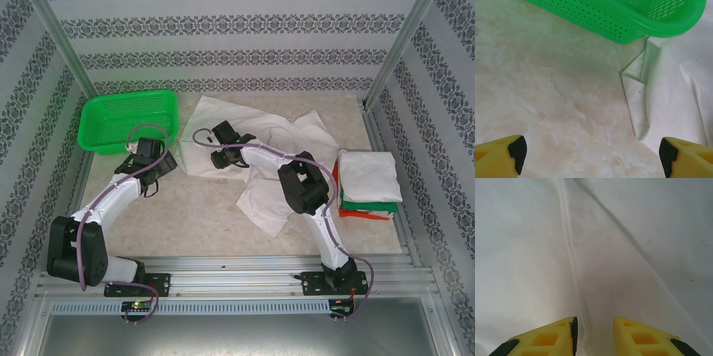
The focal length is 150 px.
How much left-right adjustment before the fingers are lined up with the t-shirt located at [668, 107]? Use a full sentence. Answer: For the fingers to line up with the t-shirt located at [668, 107], the hand should shift 12 centimetres right.
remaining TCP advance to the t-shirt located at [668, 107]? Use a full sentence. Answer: Depth-wise, along the approach, the t-shirt located at [668, 107] lies in front of the fingers by 13 centimetres.
